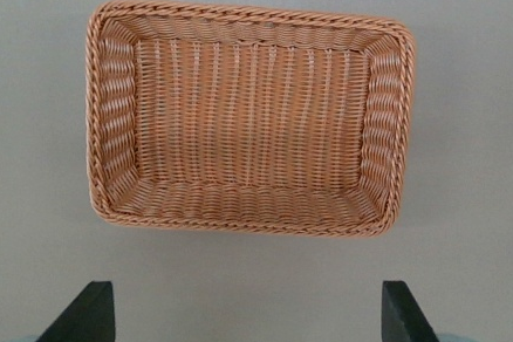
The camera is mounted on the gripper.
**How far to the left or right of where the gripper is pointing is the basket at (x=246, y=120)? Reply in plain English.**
The side offset from the fingertips to the basket works out to 2.7 centimetres left.

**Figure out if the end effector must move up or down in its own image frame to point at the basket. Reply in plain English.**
In the camera picture, the vertical way to aim at the basket is up.

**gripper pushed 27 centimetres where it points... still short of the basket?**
yes

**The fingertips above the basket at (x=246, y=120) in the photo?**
No.

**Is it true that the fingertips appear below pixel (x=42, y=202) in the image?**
Yes.

